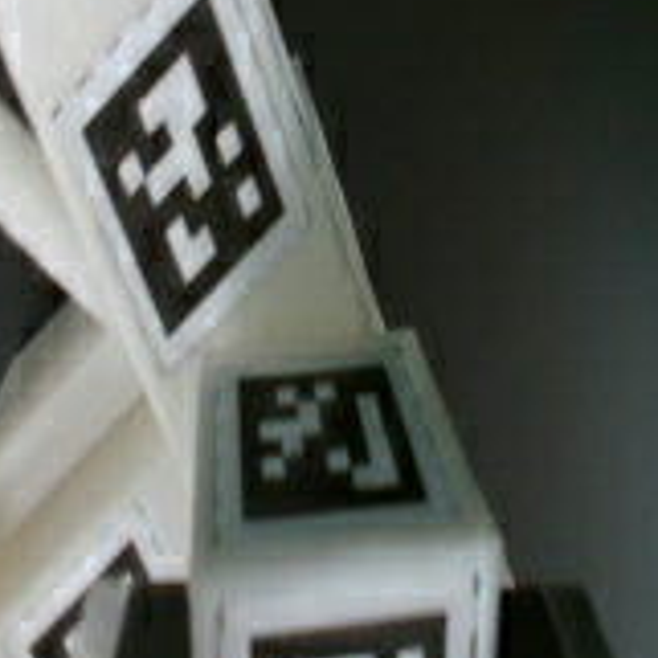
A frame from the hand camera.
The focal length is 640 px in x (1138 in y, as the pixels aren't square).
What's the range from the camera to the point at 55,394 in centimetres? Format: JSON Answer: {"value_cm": 11.8}
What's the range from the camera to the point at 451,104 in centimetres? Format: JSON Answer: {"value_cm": 19.4}
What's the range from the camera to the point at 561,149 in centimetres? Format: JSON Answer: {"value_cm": 20.2}
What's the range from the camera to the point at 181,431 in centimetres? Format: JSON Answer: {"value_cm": 11.3}
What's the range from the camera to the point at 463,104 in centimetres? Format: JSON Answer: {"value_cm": 19.4}
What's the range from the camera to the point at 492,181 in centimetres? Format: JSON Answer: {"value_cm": 20.1}
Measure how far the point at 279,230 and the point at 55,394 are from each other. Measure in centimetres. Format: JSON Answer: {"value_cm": 4.6}
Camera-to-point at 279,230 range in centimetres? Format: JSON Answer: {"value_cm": 10.8}
